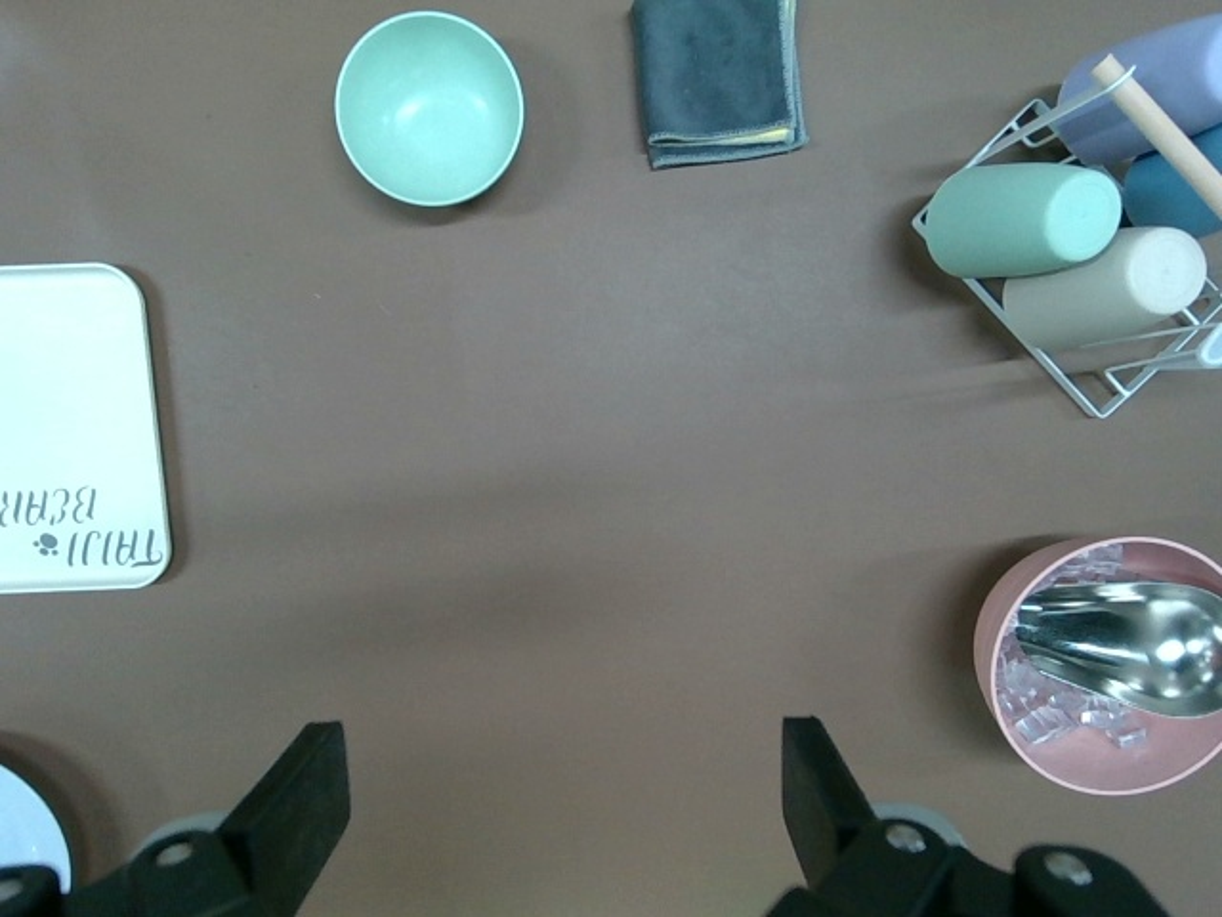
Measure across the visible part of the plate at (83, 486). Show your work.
Real span ≈ 26.9 cm
Edge pixels: (84, 264), (84, 589)
Apparent span = 589 − 264 = 325 px
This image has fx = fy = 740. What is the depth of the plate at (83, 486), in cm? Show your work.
Depth = focal length × real span / apparent span = 740 × 26.9 / 325 = 61.2 cm
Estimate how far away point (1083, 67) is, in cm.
47.1
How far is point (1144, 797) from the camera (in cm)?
64.0
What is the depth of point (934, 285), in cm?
59.0
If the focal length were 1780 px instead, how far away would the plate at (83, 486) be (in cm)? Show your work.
Depth = focal length × real span / apparent span = 1780 × 26.9 / 325 = 147.3 cm
